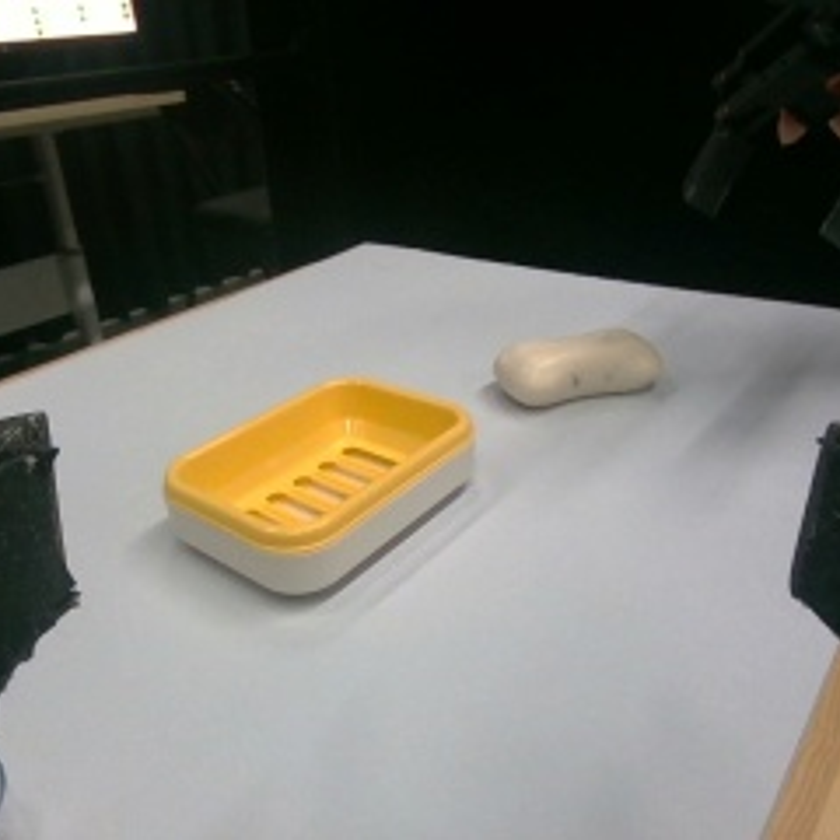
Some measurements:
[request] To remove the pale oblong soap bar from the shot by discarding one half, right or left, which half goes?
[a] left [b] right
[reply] [b]
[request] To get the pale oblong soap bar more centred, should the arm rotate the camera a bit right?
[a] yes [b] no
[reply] [a]
